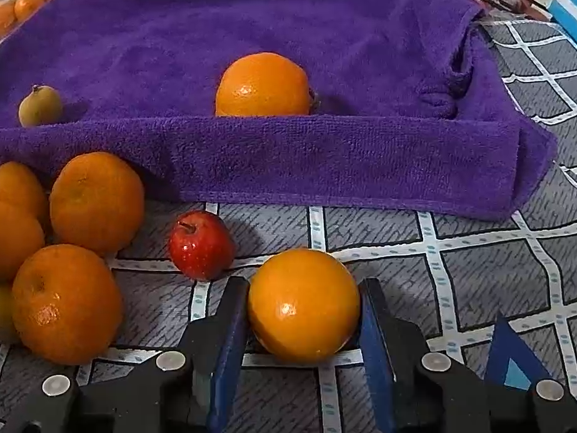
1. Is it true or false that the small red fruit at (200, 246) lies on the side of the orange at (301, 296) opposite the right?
true
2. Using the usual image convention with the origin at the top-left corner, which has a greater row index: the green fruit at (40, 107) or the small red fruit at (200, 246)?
the small red fruit
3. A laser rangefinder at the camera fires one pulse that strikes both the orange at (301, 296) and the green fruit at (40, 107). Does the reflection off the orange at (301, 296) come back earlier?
yes
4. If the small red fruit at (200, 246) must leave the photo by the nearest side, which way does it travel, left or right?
left
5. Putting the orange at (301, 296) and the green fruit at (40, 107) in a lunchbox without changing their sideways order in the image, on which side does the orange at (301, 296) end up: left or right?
right
